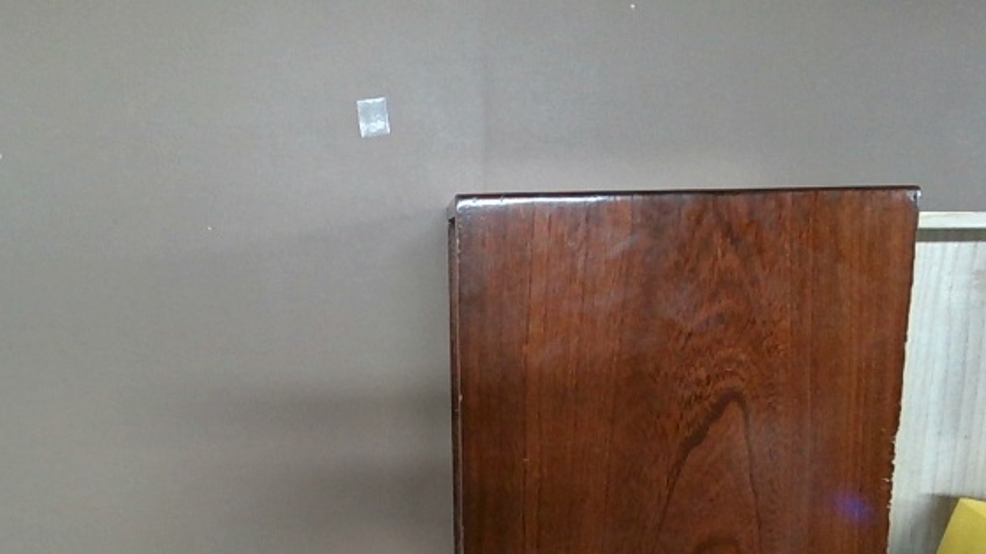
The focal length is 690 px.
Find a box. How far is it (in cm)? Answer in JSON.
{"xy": [676, 447], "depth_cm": 39.4}
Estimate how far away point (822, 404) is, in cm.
39.1
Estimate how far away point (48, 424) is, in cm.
60.3
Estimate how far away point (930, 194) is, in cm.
57.7
